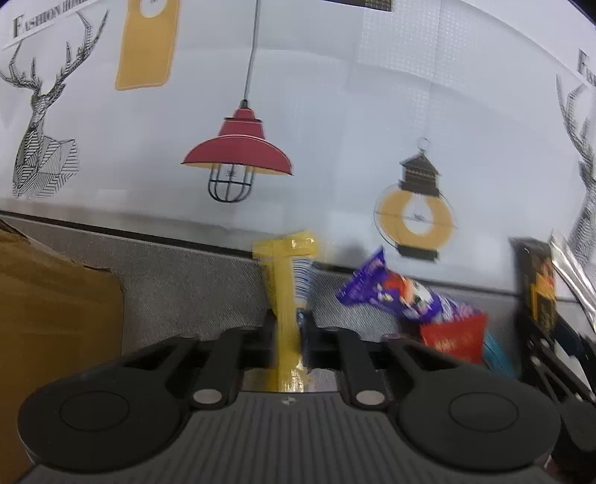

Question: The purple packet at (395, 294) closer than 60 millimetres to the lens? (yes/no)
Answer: no

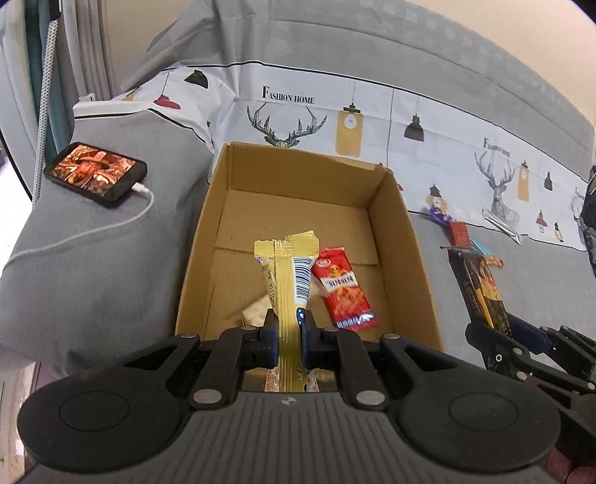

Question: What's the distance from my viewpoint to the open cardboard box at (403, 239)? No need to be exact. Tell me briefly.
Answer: 386 millimetres or so.

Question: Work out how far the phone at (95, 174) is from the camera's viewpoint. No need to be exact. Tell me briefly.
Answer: Estimated at 276 millimetres.

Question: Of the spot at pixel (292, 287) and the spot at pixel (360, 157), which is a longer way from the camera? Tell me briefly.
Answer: Looks like the spot at pixel (360, 157).

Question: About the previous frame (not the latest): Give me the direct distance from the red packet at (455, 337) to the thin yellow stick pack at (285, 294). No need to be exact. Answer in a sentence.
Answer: It's about 106 millimetres.

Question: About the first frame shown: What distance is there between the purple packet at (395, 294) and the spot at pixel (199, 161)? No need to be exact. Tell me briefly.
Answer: Somewhere around 156 millimetres.

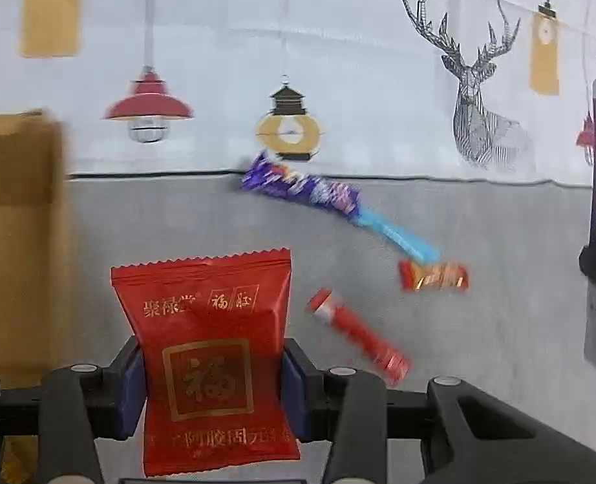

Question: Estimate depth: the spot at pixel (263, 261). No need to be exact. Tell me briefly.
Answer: Close to 144 millimetres.

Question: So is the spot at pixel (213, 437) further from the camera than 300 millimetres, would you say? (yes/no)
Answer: no

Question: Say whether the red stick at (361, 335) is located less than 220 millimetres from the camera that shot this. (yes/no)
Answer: no

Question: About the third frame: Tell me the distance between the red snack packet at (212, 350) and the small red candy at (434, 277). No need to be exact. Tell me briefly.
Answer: Estimated: 352 millimetres.

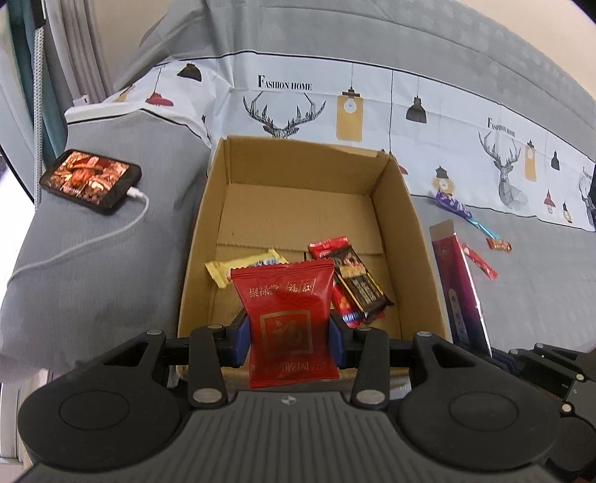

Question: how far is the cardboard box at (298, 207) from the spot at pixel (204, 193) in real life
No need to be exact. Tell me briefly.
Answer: Straight line: 184 millimetres.

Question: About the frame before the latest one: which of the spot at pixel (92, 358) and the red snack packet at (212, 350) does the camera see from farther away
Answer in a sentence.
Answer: I'd go with the spot at pixel (92, 358).

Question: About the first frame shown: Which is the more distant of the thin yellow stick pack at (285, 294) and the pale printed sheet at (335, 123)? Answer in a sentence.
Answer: The more distant is the pale printed sheet.

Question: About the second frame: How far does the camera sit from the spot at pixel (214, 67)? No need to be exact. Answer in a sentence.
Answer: It's roughly 533 millimetres from the lens.

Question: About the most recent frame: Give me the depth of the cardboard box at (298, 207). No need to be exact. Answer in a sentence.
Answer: It's roughly 469 millimetres from the lens.

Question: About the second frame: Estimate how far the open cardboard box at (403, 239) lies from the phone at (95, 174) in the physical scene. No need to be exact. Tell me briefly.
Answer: About 432 millimetres apart.

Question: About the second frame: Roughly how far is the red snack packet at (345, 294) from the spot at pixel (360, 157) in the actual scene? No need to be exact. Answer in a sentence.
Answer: My estimate is 368 millimetres.

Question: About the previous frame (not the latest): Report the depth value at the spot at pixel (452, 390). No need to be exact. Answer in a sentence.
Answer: The spot at pixel (452, 390) sits about 96 millimetres away.

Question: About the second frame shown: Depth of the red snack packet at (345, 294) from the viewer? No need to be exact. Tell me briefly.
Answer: Around 391 millimetres.

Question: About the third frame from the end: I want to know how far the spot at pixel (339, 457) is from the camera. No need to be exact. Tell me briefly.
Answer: Approximately 41 millimetres.

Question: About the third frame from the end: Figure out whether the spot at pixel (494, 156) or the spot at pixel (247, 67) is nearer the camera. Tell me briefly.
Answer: Looks like the spot at pixel (247, 67).

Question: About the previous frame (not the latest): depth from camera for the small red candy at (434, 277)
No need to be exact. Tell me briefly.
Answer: 451 millimetres, roughly.

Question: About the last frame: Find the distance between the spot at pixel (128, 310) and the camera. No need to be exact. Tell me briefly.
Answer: 255 millimetres, roughly.

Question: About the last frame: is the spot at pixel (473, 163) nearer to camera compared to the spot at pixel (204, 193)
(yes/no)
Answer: no

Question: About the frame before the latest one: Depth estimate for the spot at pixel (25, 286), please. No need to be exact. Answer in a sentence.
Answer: The camera is 309 millimetres from the spot at pixel (25, 286).

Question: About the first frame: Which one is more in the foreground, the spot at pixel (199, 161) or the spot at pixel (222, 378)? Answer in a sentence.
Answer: I'd say the spot at pixel (222, 378).

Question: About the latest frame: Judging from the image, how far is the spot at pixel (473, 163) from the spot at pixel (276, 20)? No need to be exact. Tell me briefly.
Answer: 594 millimetres

